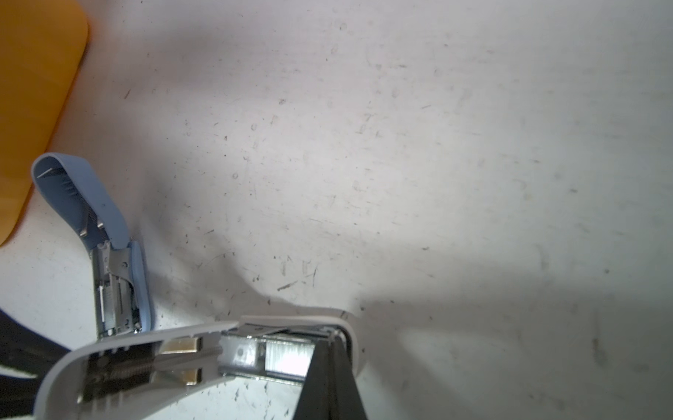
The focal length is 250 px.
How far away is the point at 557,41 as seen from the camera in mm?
105

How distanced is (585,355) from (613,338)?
10mm

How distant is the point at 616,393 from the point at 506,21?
13.9 centimetres

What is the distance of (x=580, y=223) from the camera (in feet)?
0.31

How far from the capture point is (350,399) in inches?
2.59

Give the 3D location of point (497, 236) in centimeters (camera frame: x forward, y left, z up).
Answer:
(10.0, -6.3, -1.0)

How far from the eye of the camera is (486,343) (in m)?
0.10

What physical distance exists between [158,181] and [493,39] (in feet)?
0.65

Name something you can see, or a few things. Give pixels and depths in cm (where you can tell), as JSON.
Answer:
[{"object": "yellow tray", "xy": [23, 107]}, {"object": "blue stapler", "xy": [117, 231], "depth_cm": 14.3}]

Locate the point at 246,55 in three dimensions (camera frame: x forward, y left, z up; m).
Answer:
(0.152, 0.056, 0.090)

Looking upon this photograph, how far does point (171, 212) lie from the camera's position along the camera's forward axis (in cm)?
15.2

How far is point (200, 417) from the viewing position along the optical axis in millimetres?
128

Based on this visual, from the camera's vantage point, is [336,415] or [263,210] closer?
[336,415]

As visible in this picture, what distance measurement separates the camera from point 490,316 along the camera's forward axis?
9.8 centimetres

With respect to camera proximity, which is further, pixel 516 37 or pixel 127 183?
pixel 127 183

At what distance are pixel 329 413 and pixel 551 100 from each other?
13.2 centimetres

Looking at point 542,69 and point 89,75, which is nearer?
point 542,69

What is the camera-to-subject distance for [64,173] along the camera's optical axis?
0.467ft
